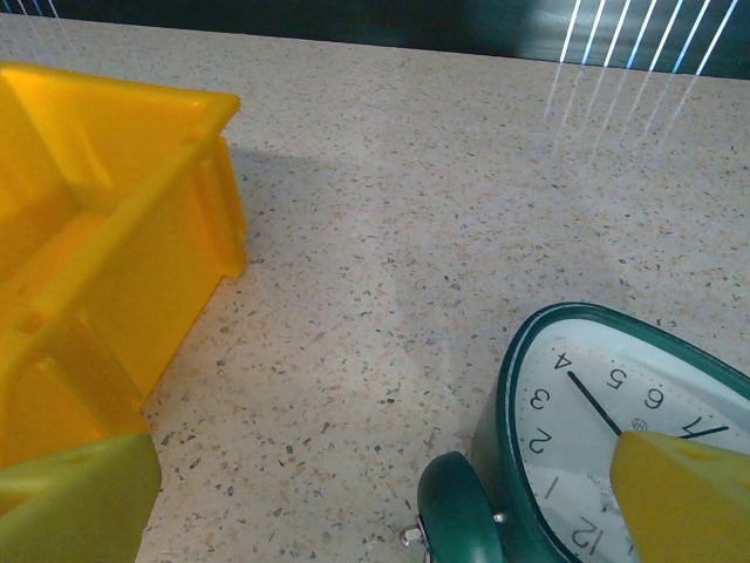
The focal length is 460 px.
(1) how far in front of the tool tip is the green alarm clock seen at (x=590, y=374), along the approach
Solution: around 4.7 cm
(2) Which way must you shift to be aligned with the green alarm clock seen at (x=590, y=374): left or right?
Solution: right
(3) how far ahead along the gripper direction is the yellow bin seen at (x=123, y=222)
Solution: around 6.6 cm
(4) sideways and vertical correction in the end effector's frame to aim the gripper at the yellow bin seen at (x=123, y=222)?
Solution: left: 7.9 cm and up: 2.8 cm
